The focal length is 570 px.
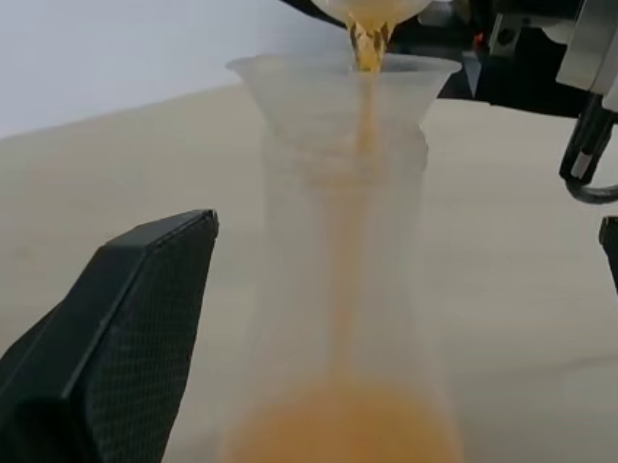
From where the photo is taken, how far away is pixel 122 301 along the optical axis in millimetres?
68

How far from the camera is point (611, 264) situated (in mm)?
96

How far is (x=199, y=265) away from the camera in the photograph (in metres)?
0.096

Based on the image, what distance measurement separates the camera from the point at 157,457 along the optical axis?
0.254 feet

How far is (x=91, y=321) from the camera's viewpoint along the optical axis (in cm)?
6.6

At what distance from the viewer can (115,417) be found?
0.066 metres

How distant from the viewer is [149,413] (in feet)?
0.243

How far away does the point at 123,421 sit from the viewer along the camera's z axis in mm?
68

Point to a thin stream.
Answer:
(366, 44)

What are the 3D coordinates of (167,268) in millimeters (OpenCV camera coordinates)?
(-19, 5, 81)

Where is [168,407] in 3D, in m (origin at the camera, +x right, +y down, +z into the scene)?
(-0.018, 0.023, 0.080)
